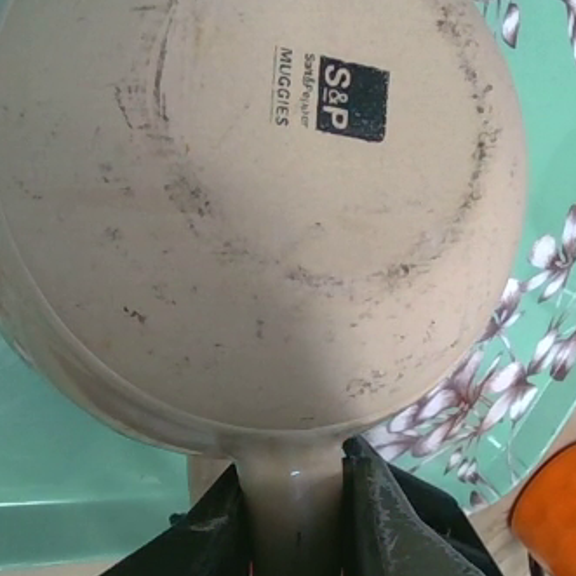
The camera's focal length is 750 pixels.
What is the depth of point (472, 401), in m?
0.367
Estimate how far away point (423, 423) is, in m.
0.352
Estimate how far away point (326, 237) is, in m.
0.108
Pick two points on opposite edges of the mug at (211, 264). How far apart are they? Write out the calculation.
Actual size: about 9.1 cm
Endpoints: (56, 387), (495, 41)
Size in pixels = sqrt((495 - 56)^2 + (387 - 41)^2) = 559 px
